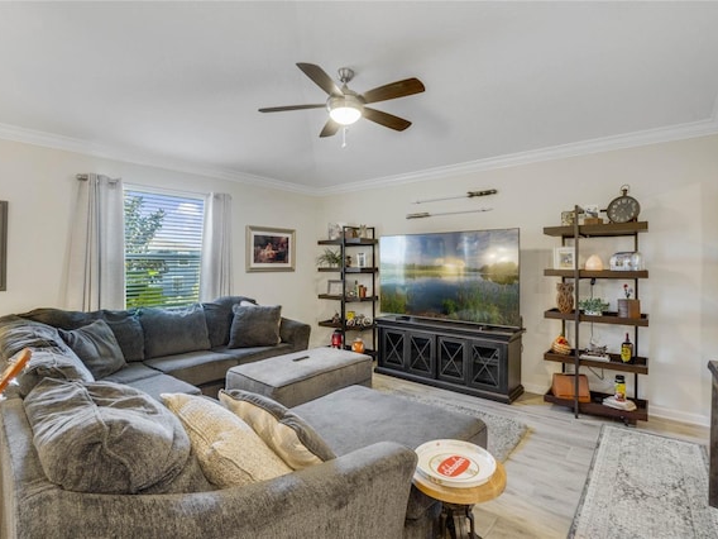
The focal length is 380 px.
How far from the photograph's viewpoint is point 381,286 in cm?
477

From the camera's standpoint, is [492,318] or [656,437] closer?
[656,437]

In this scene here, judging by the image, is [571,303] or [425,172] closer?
[571,303]

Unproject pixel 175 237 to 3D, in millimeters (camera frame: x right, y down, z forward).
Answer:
(-2087, -367, 4357)

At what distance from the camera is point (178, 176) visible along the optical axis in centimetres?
435

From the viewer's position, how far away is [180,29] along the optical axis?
211 cm

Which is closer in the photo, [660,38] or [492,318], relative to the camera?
[660,38]

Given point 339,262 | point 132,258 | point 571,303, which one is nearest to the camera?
point 571,303

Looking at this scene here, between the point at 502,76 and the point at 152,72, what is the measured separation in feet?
7.55

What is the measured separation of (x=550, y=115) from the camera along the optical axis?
3.04 metres

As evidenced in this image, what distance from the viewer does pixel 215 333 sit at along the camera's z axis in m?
4.01

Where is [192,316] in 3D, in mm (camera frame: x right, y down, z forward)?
(-1668, 476, 3850)

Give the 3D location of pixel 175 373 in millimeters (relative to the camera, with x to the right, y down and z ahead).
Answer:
(-1508, 856, 3148)

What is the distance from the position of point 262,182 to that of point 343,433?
392 cm

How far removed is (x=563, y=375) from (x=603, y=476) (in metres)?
1.24

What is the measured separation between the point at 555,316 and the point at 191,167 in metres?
4.15

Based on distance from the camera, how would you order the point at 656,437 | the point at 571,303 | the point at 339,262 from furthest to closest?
the point at 339,262, the point at 571,303, the point at 656,437

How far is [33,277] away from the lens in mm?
3404

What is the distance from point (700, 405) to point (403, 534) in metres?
3.18

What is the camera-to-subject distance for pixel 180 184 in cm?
437

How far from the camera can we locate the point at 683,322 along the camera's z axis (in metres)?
3.18

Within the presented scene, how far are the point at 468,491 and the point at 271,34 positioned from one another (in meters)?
2.45

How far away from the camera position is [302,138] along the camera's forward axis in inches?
147
